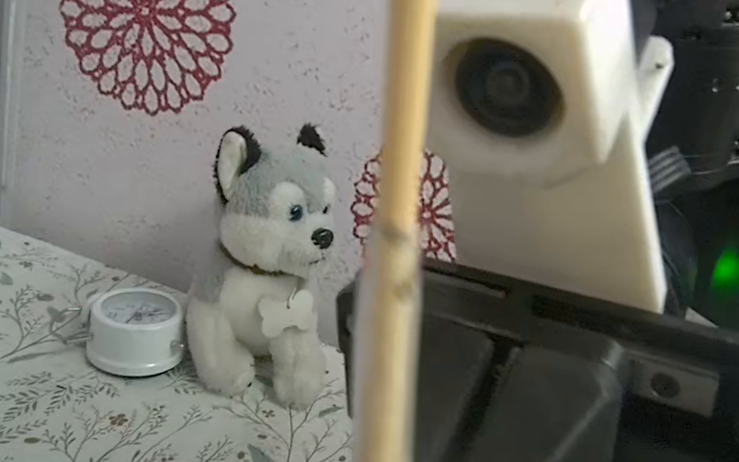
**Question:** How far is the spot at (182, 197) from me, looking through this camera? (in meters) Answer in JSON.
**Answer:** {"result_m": 0.748}

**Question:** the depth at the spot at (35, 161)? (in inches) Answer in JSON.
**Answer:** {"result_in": 30.7}

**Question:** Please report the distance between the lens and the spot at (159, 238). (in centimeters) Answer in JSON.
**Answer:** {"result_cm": 76.5}

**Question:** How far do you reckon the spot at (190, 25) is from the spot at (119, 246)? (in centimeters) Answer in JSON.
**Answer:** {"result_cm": 26.9}

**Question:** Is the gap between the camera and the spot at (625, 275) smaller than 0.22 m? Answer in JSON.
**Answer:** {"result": true}

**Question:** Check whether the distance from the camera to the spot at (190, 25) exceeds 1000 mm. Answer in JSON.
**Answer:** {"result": false}

